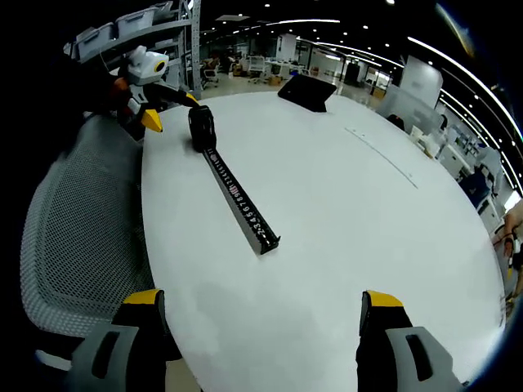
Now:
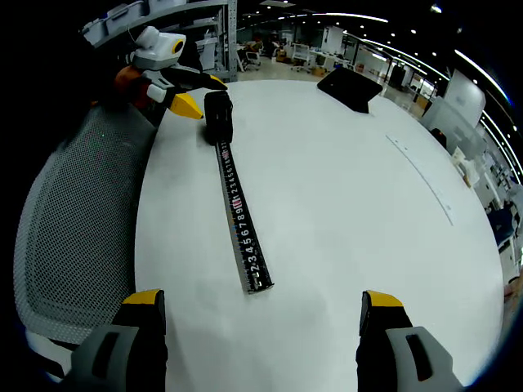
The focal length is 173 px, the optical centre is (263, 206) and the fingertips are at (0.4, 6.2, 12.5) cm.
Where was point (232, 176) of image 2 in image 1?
[224, 173]
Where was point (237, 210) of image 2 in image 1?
[239, 203]
